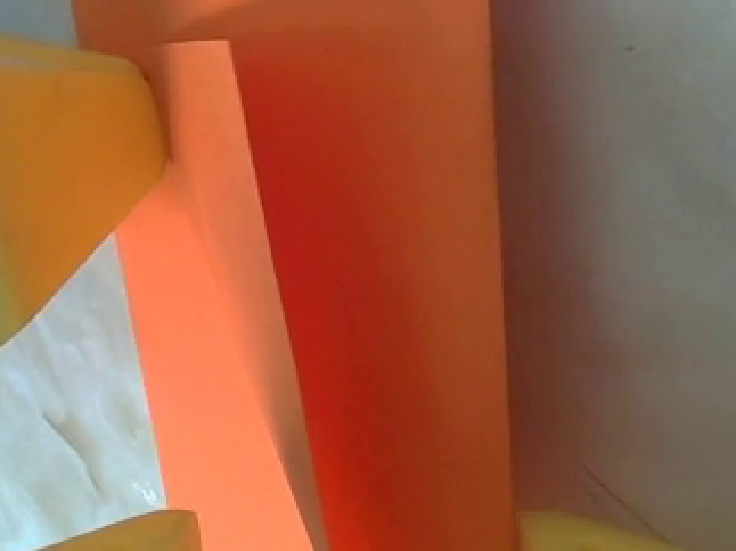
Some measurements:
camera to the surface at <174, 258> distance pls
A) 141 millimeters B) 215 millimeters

A

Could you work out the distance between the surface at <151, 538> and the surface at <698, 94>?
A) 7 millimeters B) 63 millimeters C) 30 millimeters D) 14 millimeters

B

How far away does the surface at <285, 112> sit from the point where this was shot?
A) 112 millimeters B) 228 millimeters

A

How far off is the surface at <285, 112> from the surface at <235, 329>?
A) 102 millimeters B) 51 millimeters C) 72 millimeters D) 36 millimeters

D

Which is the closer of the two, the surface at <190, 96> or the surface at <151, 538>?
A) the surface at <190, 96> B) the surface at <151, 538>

B

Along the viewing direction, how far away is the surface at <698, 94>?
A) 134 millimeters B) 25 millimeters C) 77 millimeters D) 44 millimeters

C

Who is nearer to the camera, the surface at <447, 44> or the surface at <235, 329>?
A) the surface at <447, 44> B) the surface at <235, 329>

A

